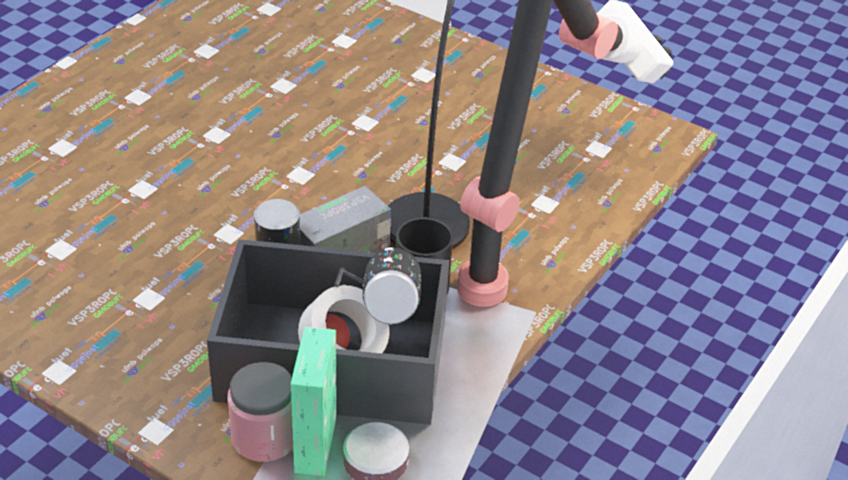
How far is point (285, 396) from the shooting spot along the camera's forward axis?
1.700 m

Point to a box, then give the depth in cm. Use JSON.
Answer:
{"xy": [314, 401], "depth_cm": 164.4}

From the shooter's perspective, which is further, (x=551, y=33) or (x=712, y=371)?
(x=551, y=33)

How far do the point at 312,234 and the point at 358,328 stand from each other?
0.515 feet

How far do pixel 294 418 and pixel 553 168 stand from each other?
2.502 feet

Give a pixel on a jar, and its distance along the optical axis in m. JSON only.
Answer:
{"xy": [261, 412], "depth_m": 1.687}

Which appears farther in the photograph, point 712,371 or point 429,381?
point 712,371

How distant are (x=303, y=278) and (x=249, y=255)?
0.276 feet

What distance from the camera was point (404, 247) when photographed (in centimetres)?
192.4

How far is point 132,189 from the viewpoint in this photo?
215.5 cm

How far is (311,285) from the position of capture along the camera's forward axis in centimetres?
192.8

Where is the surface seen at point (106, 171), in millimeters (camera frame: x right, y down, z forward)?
(-518, -112, 2186)

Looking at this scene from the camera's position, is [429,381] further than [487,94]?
No

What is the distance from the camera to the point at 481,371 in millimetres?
1888

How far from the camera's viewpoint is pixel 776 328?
122.56 inches

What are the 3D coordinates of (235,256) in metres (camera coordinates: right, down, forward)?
(-0.263, 0.023, 1.869)

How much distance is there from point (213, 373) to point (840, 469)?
157.0 cm

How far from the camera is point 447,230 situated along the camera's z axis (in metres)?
1.960

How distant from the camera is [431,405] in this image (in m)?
1.786
